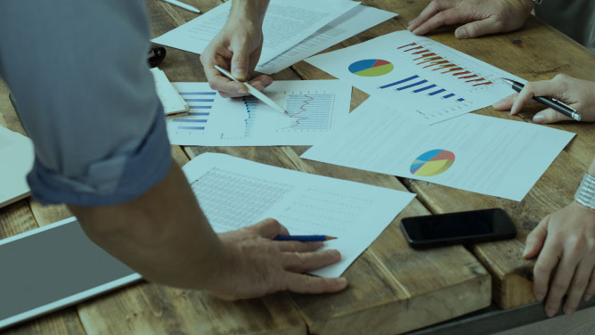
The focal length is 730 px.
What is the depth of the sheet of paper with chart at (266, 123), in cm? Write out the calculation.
Opposite edges: (166, 117), (344, 117)
Actual size across the view ≈ 31.8 cm
Size in pixels = 344 − 166 = 178 px
Distance = focal length × actual size / size in pixels = 730 × 31.8 / 178 = 130.4 cm
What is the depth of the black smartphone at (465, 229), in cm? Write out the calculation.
Opposite edges: (404, 235), (514, 223)
Actual size across the view ≈ 14.9 cm
Size in pixels = √((514 − 404)² + (235 − 223)²) = 111 px
Distance = focal length × actual size / size in pixels = 730 × 14.9 / 111 = 98.0 cm
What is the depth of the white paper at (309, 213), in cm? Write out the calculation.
Opposite edges: (182, 168), (400, 213)
Actual size across the view ≈ 32.2 cm
Size in pixels = √((400 − 182)² + (213 − 168)²) = 223 px
Distance = focal length × actual size / size in pixels = 730 × 32.2 / 223 = 105.4 cm
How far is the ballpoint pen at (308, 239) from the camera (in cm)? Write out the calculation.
Opposite edges: (273, 239), (336, 238)
Actual size across the view ≈ 8.2 cm
Size in pixels = √((336 − 273)² + (239 − 238)²) = 63 px
Distance = focal length × actual size / size in pixels = 730 × 8.2 / 63 = 95.0 cm
